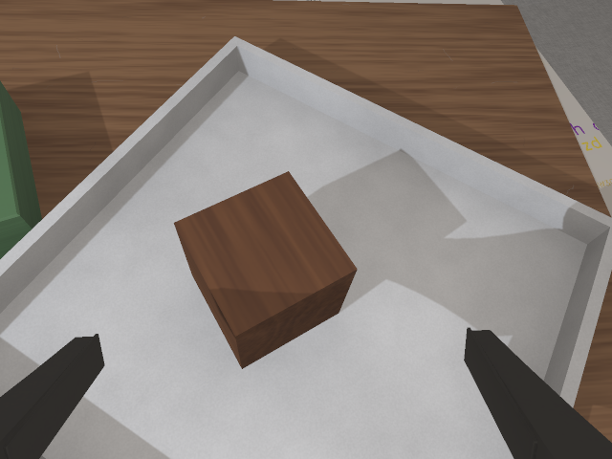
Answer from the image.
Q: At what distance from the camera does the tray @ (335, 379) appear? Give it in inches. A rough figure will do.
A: roughly 7in
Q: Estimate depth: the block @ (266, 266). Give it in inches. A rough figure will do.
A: roughly 6in
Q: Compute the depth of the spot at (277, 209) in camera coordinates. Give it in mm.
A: roughly 161mm
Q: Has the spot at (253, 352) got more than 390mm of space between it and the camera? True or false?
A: false
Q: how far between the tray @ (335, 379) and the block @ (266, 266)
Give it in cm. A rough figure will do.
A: roughly 6cm
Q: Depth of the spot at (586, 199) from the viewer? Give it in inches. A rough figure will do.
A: roughly 9in
